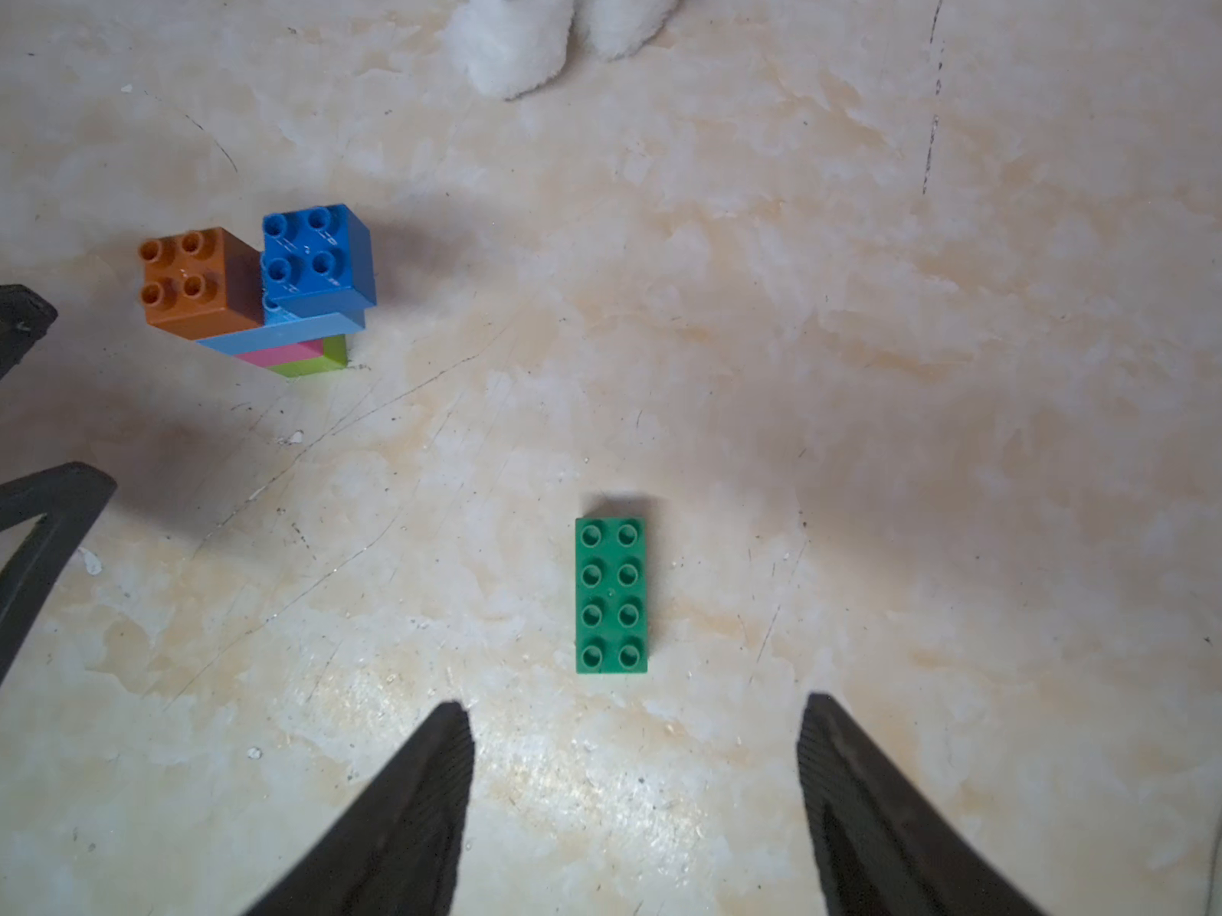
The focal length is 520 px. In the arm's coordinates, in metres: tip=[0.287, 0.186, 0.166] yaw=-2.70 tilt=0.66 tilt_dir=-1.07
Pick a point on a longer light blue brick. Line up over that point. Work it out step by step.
Longer light blue brick: pixel (289, 327)
Going straight down, the gripper lands at: (641, 636)
Offset right in the picture: about -0.146 m
Offset up in the picture: about 0.119 m
Picture right, in the arm's axes = (cos(yaw), sin(yaw)) = (cos(-2.70), sin(-2.70)) = (-0.904, -0.427)
Picture up, in the arm's axes = (-sin(yaw), cos(yaw)) = (0.427, -0.904)
Move = offset right * picture right + offset up * picture up = -0.146 * (-0.904, -0.427) + 0.119 * (0.427, -0.904) = (0.183, -0.045) m
Target = tip + move = (0.287, 0.186) + (0.183, -0.045) = (0.470, 0.141) m
Length of the move = sqrt(0.183^2 + (-0.045)^2) = 0.188 m
Lined up already (within 0.02 m)? 0.188 >= 0.02, so no
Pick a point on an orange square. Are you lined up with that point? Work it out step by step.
Orange square: pixel (202, 269)
Going straight down, the gripper lands at: (641, 636)
Offset right in the picture: about -0.166 m
Offset up in the picture: about 0.131 m
Picture right, in the arm's axes = (cos(yaw), sin(yaw)) = (cos(-2.70), sin(-2.70)) = (-0.904, -0.427)
Picture up, in the arm's axes = (-sin(yaw), cos(yaw)) = (0.427, -0.904)
Move = offset right * picture right + offset up * picture up = -0.166 * (-0.904, -0.427) + 0.131 * (0.427, -0.904) = (0.206, -0.048) m
Target = tip + move = (0.287, 0.186) + (0.206, -0.048) = (0.493, 0.138) m
Length of the move = sqrt(0.206^2 + (-0.048)^2) = 0.212 m
Lined up (within 0.02 m)? 0.212 >= 0.02, so no
